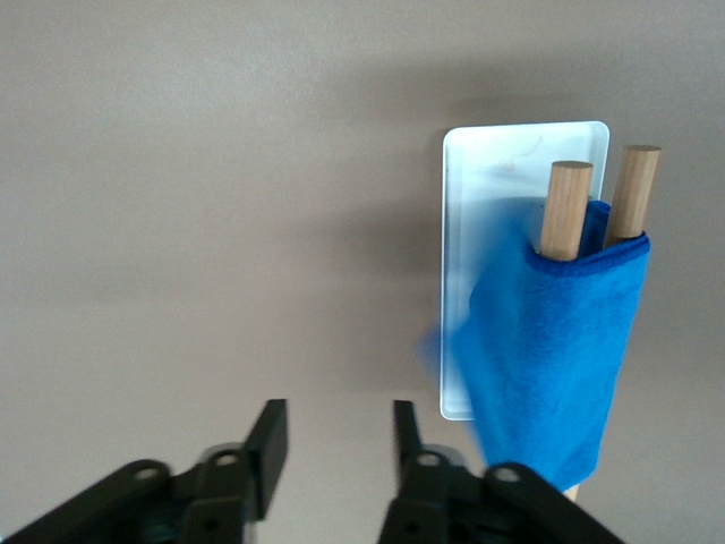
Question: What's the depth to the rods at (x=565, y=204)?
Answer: The camera sees the rods at (x=565, y=204) at a depth of 175 mm.

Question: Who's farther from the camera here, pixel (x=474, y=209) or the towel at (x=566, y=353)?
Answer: In this photo, of pixel (x=474, y=209) and the towel at (x=566, y=353), the more distant one is pixel (x=474, y=209).

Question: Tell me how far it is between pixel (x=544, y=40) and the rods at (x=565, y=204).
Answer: The direct distance between pixel (x=544, y=40) and the rods at (x=565, y=204) works out to 156 mm.

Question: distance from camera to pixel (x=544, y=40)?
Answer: Pixel (x=544, y=40) sits 271 mm from the camera.

